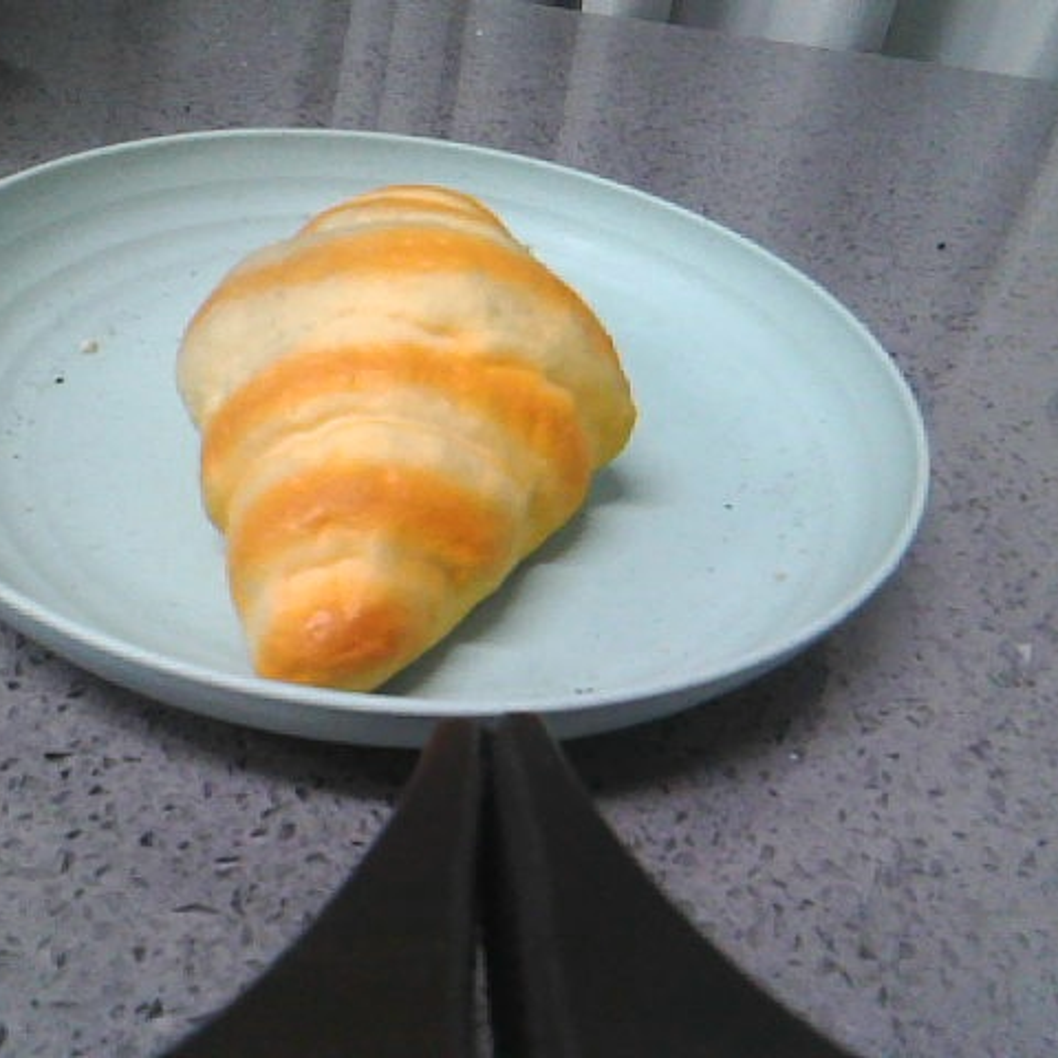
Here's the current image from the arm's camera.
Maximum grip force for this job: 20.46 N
What is the depth value of the bread seen at [391, 419]? Measure in m. The camera is 0.169 metres from the bread seen at [391, 419].
From the camera, how far is the pale green plate seen at [757, 554]? Measure in m. I'd say 0.211 metres.
0.04 metres of clearance, enough for the bread seen at [391, 419]? no
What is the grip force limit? 20.46 N
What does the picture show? A golden-brown, croissant-shaped bread roll sits on a pale blue-green plate, with dark gripper jaws in front of it.
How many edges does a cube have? A cube has 12 edges.
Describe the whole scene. A round, pale blue-green plate rests on a speckled grey surface and holds a single croissant-shaped roll with golden-brown bands. The dark, tapered jaws of a gripper reach in from the bottom of the view. A few tiny specks are scattered on the plate.
